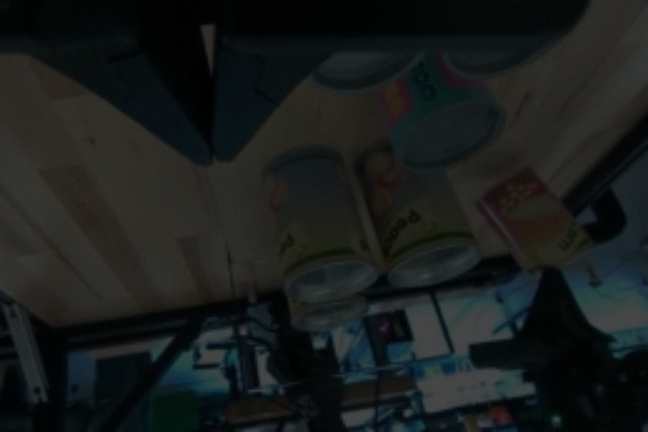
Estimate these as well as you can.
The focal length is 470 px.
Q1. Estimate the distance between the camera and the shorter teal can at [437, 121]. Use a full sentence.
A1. The shorter teal can at [437, 121] has a depth from the camera of 10.8 in.

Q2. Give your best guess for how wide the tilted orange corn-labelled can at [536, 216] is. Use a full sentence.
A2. A grasp on the tilted orange corn-labelled can at [536, 216] requires a jaw opening of about 2.7 in.

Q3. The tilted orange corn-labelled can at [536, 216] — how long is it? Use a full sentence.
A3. Along its longest axis, the tilted orange corn-labelled can at [536, 216] measures 4.0 in.

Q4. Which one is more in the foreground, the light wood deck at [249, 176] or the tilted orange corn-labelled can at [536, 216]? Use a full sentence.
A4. Of the two, the light wood deck at [249, 176] and the tilted orange corn-labelled can at [536, 216], the one nearest the camera is the light wood deck.

